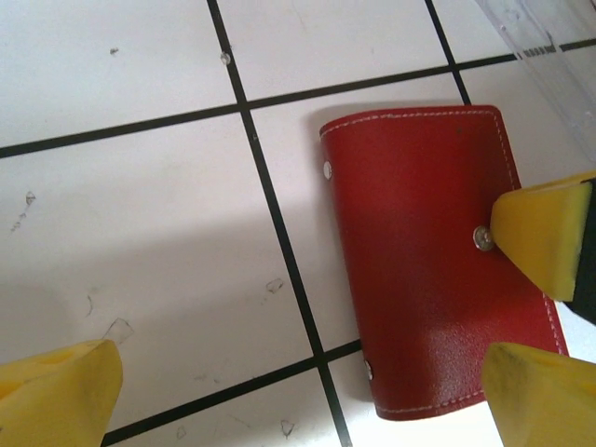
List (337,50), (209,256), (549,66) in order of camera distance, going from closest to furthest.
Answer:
(209,256) → (337,50) → (549,66)

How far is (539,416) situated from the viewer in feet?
0.24

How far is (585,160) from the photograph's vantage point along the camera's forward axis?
0.569ft

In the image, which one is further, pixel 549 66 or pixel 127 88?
pixel 549 66

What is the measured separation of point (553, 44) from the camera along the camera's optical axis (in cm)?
18.2

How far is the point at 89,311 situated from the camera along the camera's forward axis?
0.394 feet

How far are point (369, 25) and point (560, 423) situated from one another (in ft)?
0.52

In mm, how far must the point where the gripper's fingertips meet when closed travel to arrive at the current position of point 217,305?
46

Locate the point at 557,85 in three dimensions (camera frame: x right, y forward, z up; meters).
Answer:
(0.128, 0.178, 0.069)

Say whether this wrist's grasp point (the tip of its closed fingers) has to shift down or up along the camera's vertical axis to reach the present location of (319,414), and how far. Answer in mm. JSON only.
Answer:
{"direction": "down", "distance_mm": 32}

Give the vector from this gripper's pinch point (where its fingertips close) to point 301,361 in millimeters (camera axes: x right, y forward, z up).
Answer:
(0, 37, -14)

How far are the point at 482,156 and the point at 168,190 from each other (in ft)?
0.39

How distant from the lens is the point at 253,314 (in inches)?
5.14

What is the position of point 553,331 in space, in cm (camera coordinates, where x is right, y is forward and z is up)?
(9.7, 13.8, -4.0)

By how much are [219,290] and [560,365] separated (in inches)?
3.87

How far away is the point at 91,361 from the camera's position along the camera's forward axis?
0.08 metres

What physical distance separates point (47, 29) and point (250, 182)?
9.3 cm

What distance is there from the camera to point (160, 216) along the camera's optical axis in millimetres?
130

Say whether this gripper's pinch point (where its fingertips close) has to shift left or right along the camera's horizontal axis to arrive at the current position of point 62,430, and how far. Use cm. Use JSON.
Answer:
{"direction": "left", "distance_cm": 4.8}

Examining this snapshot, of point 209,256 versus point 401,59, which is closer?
point 209,256

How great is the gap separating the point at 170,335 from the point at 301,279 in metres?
0.05

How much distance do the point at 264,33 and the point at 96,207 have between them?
0.10 m

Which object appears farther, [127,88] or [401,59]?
[401,59]

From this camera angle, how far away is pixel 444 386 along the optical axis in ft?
0.41

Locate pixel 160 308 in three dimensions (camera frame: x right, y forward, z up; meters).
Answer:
(-0.046, 0.125, -0.028)

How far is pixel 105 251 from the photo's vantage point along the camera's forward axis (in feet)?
0.41

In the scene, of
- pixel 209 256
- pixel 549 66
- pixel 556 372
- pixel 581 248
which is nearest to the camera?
pixel 556 372
